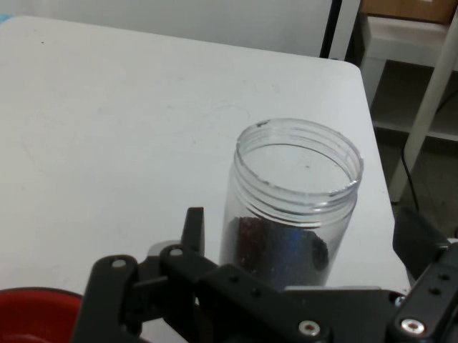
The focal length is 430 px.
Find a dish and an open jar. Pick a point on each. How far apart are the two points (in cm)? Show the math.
Dish: at (32, 314), depth ≈ 26.6 cm
Open jar: at (293, 207), depth ≈ 18.6 cm
Gap in the image plane ≈ 16.4 cm
Depth gap = 26.6 - 18.6 = 8.0 cm
Straight-line distance = √(gap in the image plane² + depth gap²) = √(16.4² + 8.0²) = 18.2 cm
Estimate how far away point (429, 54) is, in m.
1.076
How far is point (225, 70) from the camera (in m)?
0.664
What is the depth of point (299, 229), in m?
0.192
